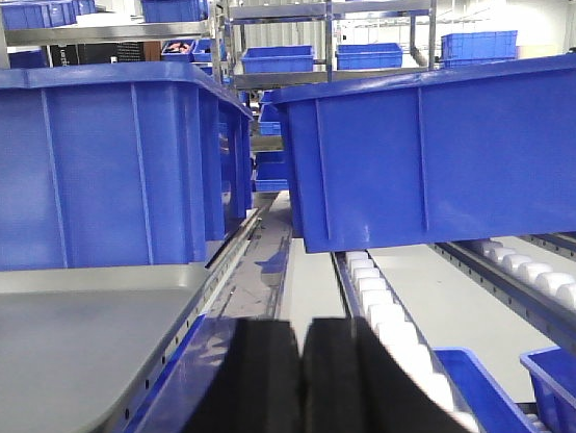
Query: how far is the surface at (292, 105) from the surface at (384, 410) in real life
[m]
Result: 0.472 m
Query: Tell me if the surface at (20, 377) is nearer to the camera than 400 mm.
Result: Yes
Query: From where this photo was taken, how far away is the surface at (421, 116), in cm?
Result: 51.3 cm
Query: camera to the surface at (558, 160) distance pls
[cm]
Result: 51.8 cm
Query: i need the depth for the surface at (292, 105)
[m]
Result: 0.526 m
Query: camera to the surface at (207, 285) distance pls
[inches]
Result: 17.0 in
